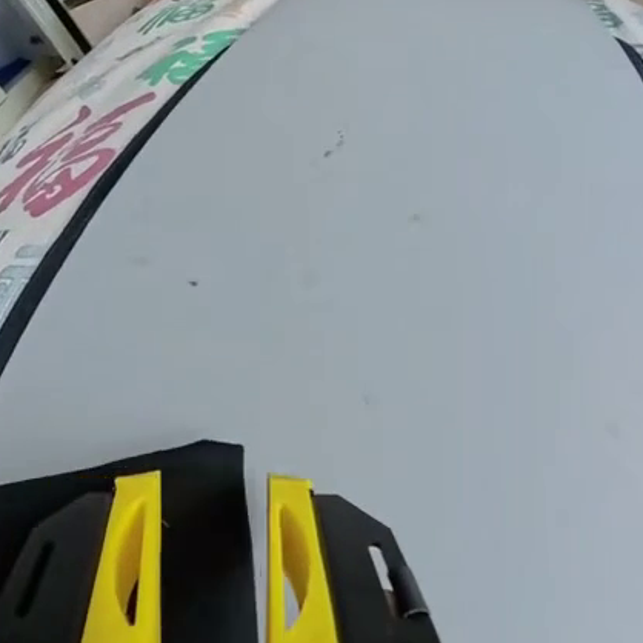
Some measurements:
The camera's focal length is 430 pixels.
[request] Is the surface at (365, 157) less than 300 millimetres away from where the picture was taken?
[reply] Nope
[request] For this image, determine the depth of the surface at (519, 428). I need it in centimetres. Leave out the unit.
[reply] 29.1
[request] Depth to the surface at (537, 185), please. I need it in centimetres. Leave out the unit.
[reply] 43.3
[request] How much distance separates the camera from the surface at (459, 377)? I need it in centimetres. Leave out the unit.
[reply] 31.9
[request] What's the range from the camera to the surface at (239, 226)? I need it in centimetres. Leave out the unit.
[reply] 45.4
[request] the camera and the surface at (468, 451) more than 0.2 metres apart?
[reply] Yep
